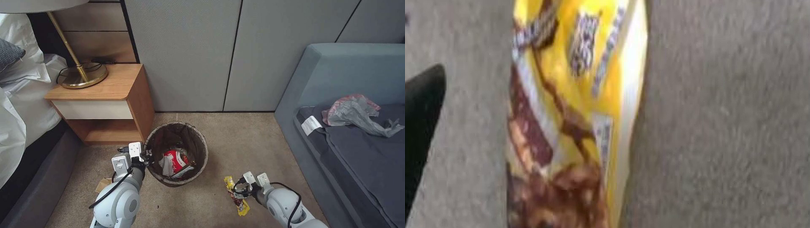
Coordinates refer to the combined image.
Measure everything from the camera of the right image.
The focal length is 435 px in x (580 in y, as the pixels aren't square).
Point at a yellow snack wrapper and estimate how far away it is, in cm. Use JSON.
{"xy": [572, 87], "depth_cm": 20.7}
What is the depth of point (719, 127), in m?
0.23
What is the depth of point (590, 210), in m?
0.20
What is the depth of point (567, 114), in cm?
19.9
